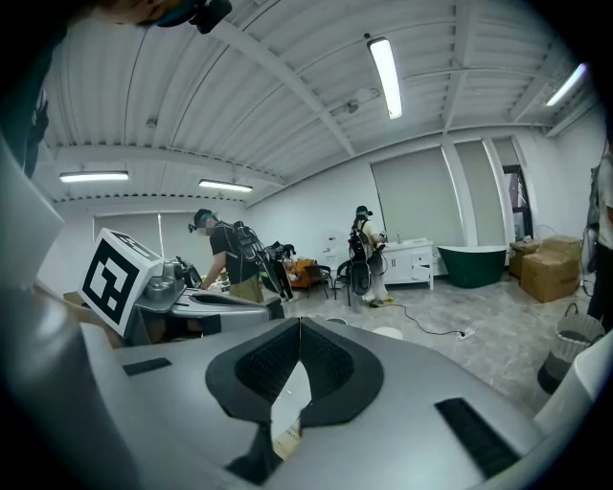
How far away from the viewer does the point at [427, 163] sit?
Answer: 210 cm.
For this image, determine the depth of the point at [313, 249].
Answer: 355 cm.
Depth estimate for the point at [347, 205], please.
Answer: 302 cm.
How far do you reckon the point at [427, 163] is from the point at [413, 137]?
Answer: 59 cm.
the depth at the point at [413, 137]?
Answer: 192 cm.
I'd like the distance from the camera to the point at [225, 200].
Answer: 413 cm.
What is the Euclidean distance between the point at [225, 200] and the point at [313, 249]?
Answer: 316 cm.
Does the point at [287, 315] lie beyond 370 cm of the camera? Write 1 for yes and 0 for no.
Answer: 0
